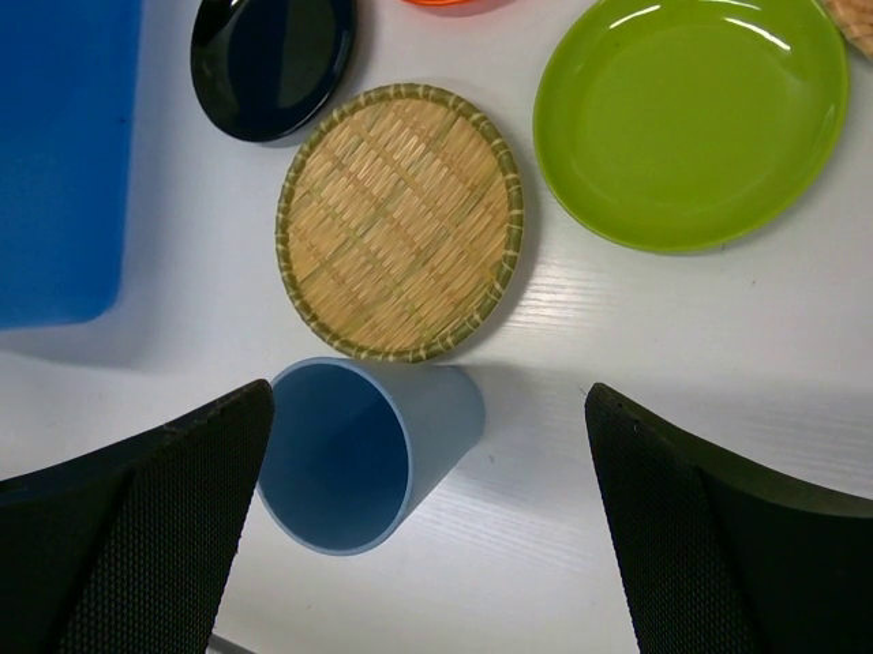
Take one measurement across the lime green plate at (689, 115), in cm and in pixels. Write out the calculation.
Actual span ≈ 14.8 cm
Edges: (534, 126), (840, 126)
Span in the image = 840 − 534 = 306 px
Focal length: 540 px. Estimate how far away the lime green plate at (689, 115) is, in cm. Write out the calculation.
Distance = focal length × actual span / span in the image = 540 × 14.8 / 306 = 26.1 cm
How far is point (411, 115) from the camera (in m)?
0.34
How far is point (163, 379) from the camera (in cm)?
45.0
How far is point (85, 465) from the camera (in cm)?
8.7
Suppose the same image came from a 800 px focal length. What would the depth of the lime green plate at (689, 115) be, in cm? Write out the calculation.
Distance = focal length × actual span / span in the image = 800 × 14.8 / 306 = 38.7 cm
